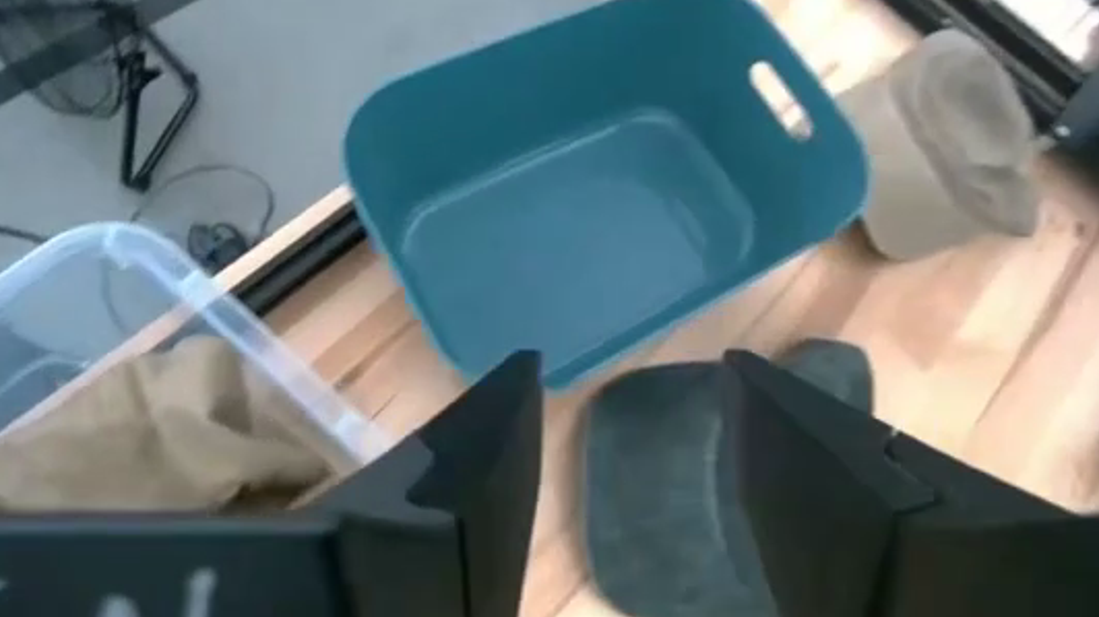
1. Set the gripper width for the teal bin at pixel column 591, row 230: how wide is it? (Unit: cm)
roughly 28.6 cm
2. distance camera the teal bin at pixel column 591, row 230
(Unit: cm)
roughly 47.0 cm
